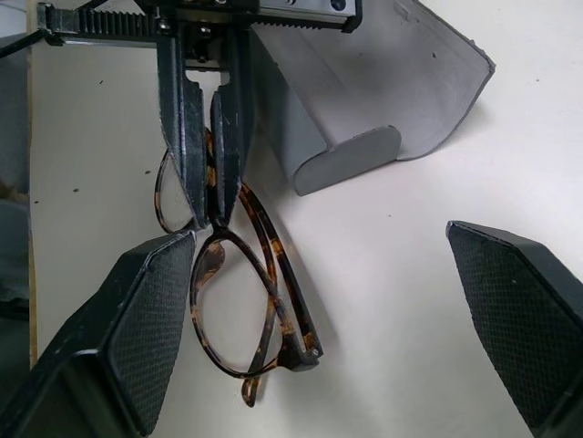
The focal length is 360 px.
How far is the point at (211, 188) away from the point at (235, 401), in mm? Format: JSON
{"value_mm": 78}
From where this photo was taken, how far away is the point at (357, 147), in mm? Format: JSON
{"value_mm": 160}
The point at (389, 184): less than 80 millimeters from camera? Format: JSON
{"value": false}
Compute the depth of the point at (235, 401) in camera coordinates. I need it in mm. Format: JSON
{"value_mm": 129}
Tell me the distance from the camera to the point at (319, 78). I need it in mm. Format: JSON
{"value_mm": 182}
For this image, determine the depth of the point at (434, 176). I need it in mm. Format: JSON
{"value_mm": 179}
